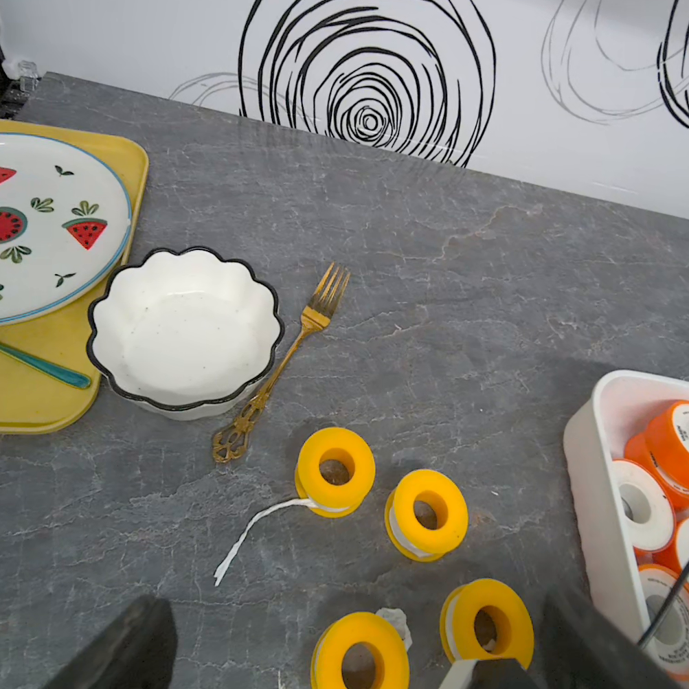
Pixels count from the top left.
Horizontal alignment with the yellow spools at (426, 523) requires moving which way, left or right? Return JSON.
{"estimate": "right"}
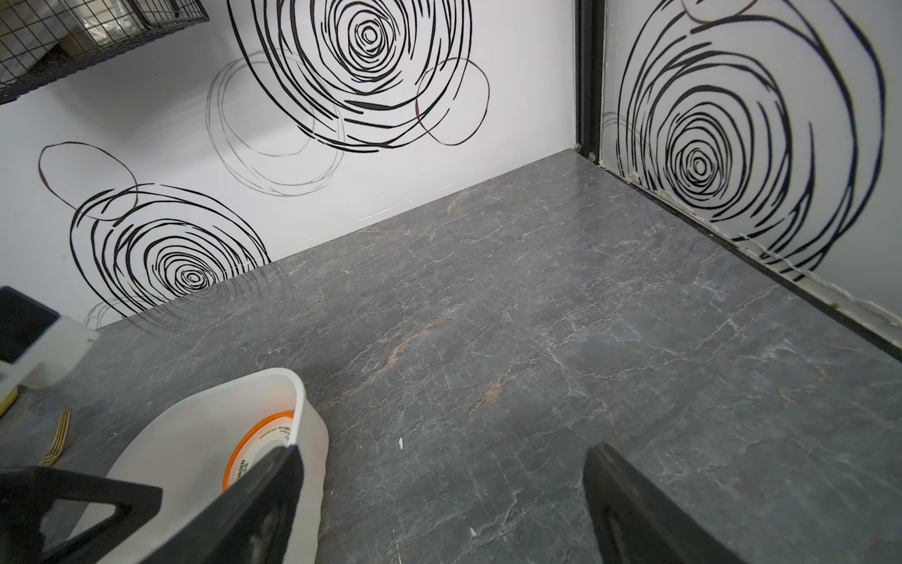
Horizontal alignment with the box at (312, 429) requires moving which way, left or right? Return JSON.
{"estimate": "left"}
